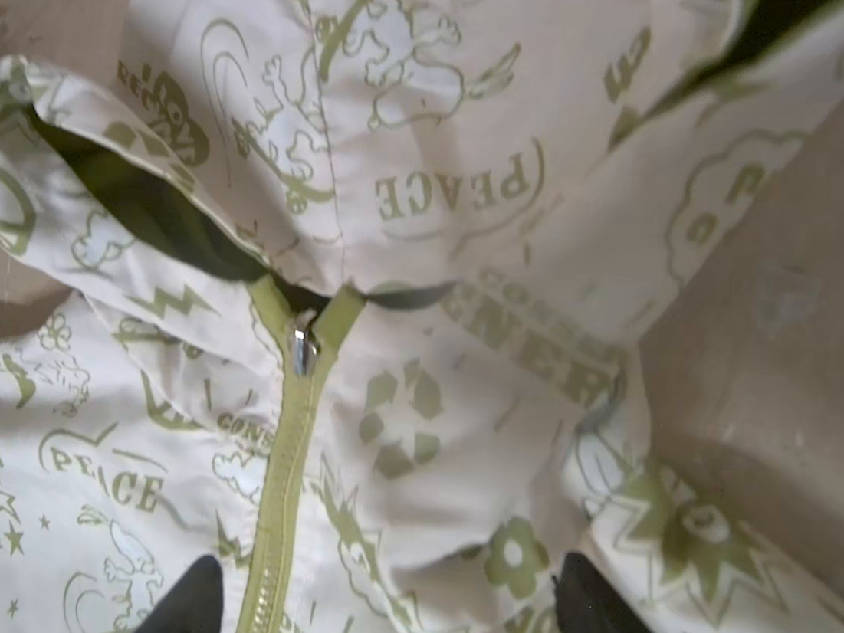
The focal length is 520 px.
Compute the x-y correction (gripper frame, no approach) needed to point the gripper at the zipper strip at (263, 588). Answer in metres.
left by 0.045 metres / down by 0.086 metres
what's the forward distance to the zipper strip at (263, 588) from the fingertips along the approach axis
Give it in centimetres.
roughly 6.0 centimetres
